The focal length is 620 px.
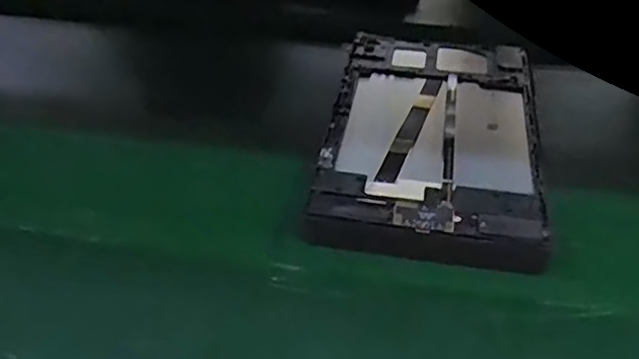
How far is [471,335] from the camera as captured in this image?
0.345m

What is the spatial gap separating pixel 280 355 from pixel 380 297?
0.227 feet

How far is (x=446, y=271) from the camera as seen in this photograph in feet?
1.228

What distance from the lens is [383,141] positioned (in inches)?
17.40

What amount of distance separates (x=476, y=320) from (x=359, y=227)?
0.284 feet

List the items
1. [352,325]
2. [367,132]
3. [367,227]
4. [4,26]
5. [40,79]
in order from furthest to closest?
[40,79] → [4,26] → [367,132] → [367,227] → [352,325]

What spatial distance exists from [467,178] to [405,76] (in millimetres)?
142

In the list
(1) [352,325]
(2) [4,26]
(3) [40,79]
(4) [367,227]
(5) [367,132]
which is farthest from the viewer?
(3) [40,79]

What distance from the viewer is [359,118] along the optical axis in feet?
1.547

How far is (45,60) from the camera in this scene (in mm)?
918

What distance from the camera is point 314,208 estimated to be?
1.266 ft

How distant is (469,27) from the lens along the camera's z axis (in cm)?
75.9

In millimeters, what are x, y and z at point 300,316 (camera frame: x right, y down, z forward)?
(-10, 76, 343)

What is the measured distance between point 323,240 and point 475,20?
18.85 inches

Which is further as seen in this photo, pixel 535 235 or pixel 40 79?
pixel 40 79

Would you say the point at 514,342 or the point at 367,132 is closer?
the point at 514,342

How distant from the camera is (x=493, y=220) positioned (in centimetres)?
37.6

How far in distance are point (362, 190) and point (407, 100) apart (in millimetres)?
114

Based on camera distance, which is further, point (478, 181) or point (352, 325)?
point (478, 181)

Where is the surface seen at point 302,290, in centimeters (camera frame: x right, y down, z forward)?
(-1.0, 6.5, 35.9)

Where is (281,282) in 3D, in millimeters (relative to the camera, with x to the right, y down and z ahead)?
(-22, 61, 363)

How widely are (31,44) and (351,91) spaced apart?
586mm

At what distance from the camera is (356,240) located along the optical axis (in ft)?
1.248
